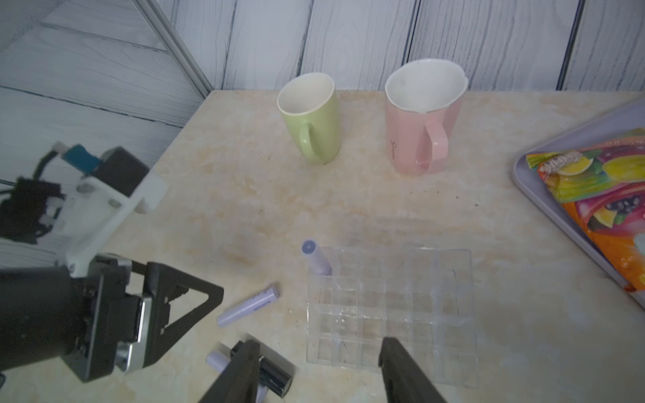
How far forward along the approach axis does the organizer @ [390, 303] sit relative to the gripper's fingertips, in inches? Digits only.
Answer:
4.8
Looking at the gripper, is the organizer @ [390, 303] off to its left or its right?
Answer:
right
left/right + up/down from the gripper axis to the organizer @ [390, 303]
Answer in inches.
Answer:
3.1 to the right / 4.2 down
